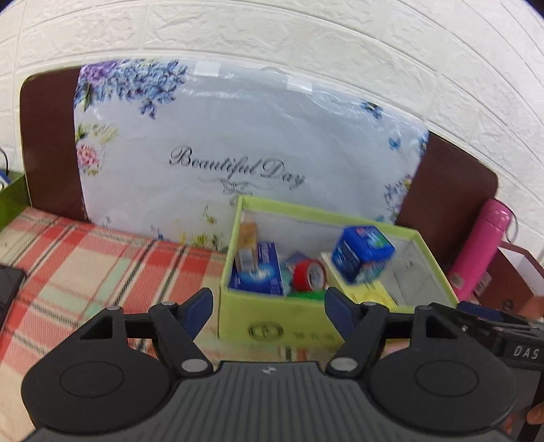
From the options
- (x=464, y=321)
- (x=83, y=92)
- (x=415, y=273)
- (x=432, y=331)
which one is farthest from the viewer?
(x=415, y=273)

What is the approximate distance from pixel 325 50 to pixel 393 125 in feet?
0.414

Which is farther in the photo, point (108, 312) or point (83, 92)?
point (83, 92)

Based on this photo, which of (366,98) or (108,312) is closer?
(108,312)

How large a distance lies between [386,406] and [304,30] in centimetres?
33.4

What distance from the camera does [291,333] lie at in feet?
0.775

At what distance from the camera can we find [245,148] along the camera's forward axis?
29.2 cm

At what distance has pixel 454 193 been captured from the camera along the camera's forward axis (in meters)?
0.323

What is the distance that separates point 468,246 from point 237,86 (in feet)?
1.438

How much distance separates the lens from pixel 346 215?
1.121ft

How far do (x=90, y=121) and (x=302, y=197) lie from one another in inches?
12.23

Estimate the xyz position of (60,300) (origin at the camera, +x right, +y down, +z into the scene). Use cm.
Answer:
(-25.4, 8.6, 22.0)

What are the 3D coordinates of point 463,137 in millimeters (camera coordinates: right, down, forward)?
(309, -147, 291)

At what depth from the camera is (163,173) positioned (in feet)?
1.007

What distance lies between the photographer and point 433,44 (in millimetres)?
217

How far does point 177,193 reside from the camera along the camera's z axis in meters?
0.324

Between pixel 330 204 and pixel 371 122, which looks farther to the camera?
pixel 330 204

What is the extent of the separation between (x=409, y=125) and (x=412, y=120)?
0.067ft

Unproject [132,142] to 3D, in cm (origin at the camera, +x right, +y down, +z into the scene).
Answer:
(-17.7, -11.3, 27.9)

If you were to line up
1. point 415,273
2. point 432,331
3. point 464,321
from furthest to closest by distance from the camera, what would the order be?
1. point 415,273
2. point 464,321
3. point 432,331

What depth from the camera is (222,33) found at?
23.1 cm

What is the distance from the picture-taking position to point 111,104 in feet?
0.811

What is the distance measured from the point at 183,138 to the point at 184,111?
0.110ft
